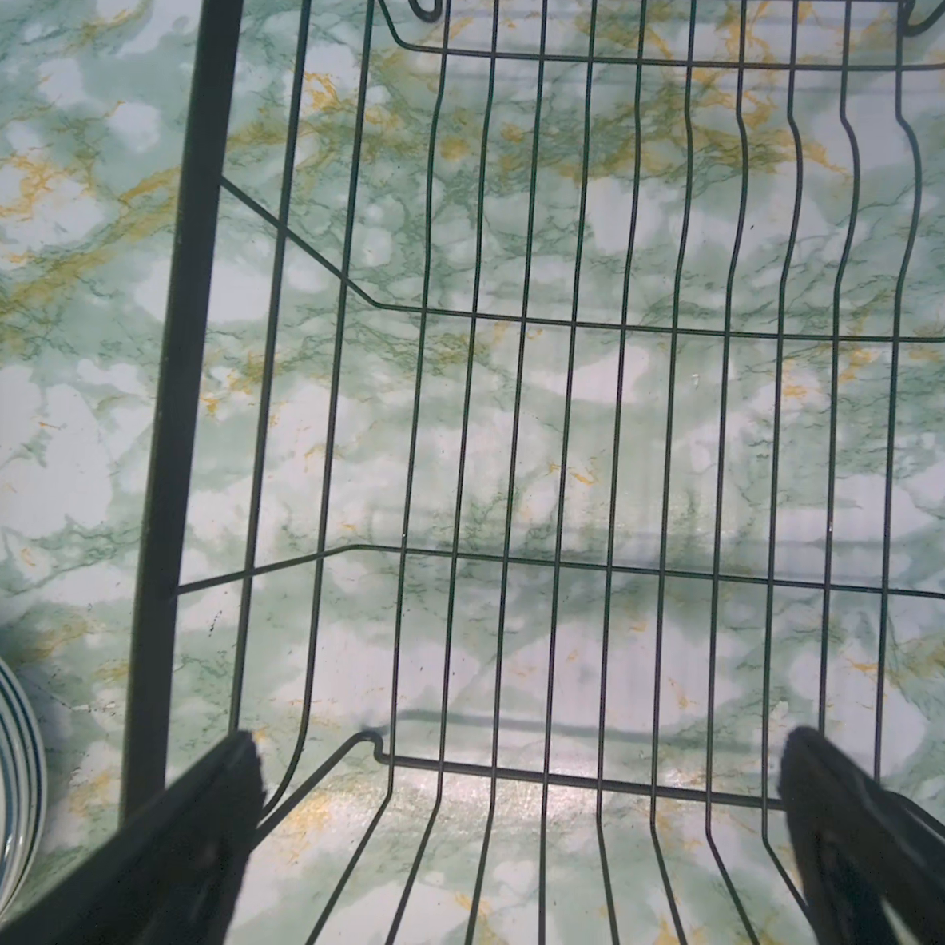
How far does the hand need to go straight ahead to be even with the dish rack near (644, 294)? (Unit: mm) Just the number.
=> 237
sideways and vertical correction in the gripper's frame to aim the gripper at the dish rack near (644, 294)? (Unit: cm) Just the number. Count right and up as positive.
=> [+7.3, +3.1]
